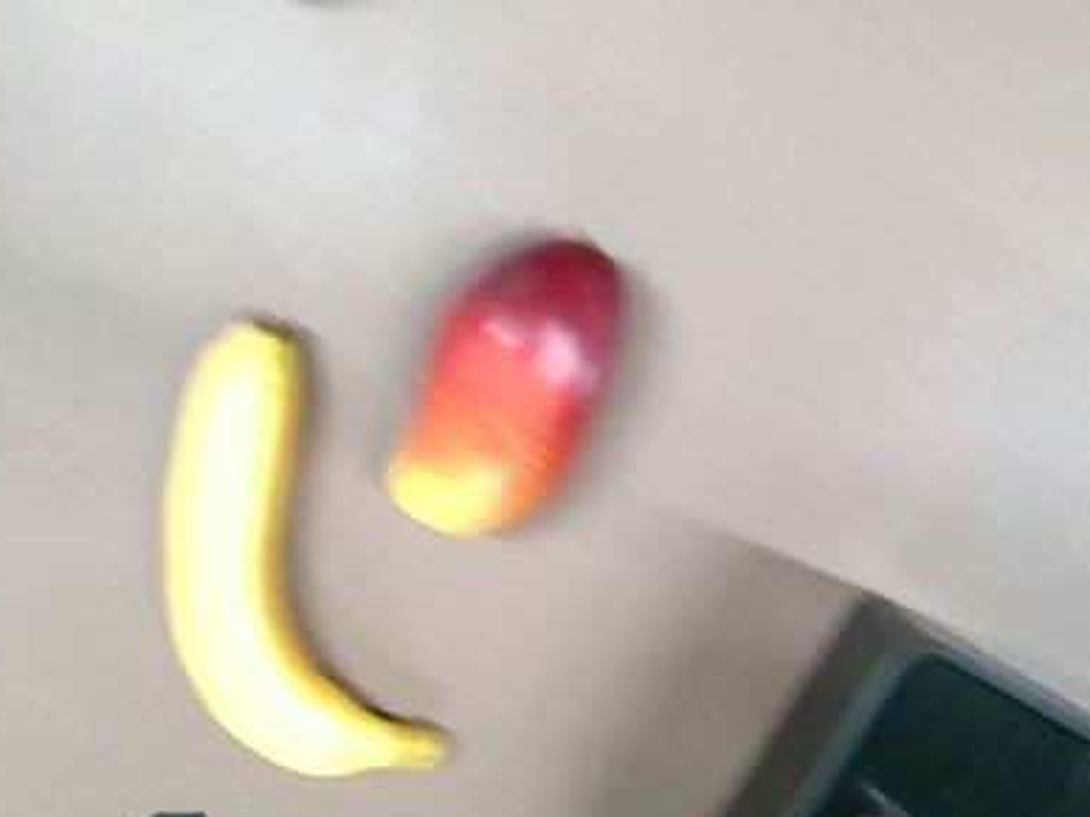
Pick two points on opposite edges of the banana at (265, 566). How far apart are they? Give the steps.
True size ≈ 17.7 cm
Endpoints: (192, 369), (342, 773)
Size in the image = √((342 - 192)² + (773 - 369)²) = 431 px
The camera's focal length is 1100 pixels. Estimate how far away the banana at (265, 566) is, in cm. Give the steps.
Depth = focal length × true size / size in the image = 1100 × 17.7 / 431 = 45.2 cm
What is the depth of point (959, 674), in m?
0.45
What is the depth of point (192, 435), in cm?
42.3
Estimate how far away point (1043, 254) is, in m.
0.42
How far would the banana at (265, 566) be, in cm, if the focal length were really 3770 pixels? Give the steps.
Depth = focal length × true size / size in the image = 3770 × 17.7 / 431 = 154.8 cm
